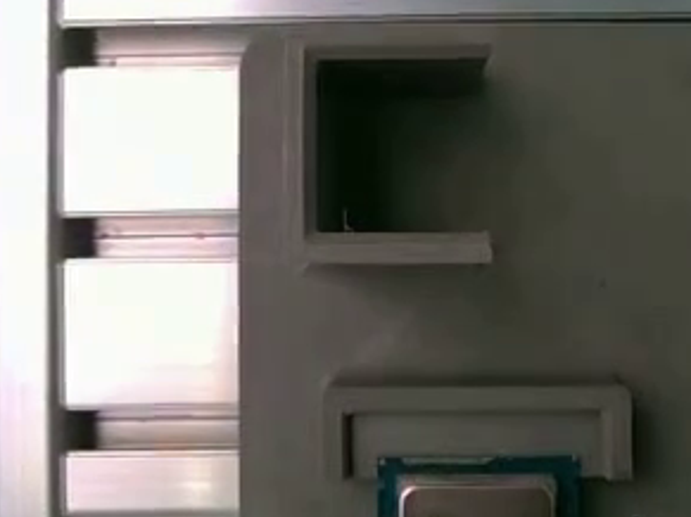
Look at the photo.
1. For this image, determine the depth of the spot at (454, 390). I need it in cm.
17.9 cm
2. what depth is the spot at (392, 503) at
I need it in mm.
177 mm
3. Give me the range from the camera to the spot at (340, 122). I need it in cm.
17.8 cm
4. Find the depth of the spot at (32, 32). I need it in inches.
7.9 in
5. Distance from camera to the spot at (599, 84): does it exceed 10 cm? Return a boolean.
true
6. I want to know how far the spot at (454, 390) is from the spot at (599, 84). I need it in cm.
6.7 cm
